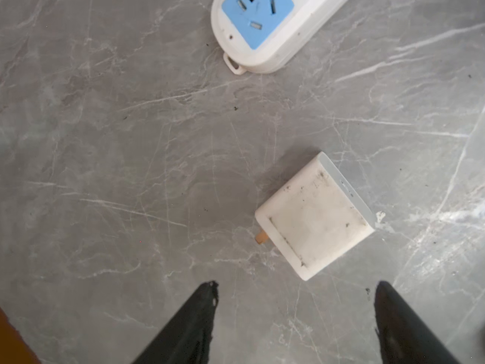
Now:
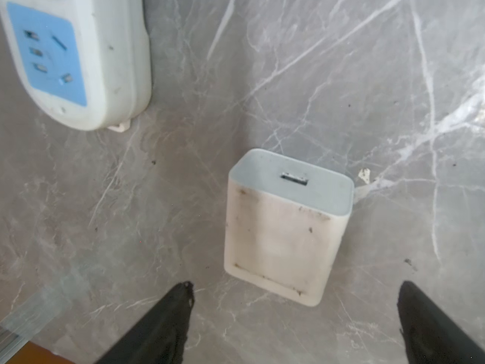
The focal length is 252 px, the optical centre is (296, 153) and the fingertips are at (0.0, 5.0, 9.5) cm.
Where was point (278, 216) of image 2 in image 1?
[332, 204]
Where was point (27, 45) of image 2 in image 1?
out of view
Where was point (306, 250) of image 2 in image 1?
[333, 237]
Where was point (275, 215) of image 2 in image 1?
[331, 201]
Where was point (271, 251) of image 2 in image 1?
[307, 223]
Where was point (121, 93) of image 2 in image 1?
[276, 59]
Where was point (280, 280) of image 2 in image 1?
[295, 247]
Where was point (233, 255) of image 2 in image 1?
[275, 210]
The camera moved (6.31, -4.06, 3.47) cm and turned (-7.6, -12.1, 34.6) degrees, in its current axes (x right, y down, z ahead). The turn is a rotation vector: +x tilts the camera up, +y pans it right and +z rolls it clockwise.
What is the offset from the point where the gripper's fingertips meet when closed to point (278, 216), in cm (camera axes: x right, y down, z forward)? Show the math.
Match in image 1: (332, 204)
Lens distortion: small
Without the rotation = (332, 204) rotated by (7.6, 12.1, -34.6) degrees = (399, 127)
Disparity in x = 399 - 278 = 121 px
Pixels from centre = 399 - 296 = 103 px
Depth = (focal length · move right - pixels from centre · move ahead) / disparity = (252 · 6.31 - 103 · 3.47) / 121 = (1590.12 - 357.41) / 121 = 1232.71 / 121 = 10.2 cm
Right of the camera ≈ -0.7 cm
Down from the camera ≈ 2.4 cm
Offset = (right, down, depth) - fingertips = (-0.7, 2.4, 10.2) - (0.0, 5.0, 9.5) = (-0.7, -2.6, 0.7) cm
If I closed now, would that point be between the fingertips? no
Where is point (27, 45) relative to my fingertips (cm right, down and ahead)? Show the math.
Match in image 1: out of view, so can't triangulate
Depth ≈ 10.7 cm
Right of the camera ≈ -11.5 cm
Down from the camera ≈ -4.3 cm
Offset = (right, down, depth) - fingertips = (-11.5, -4.3, 10.7) - (0.0, 5.0, 9.5) = (-11.5, -9.3, 1.2) cm
If I closed now, would that point be between the fingertips? no
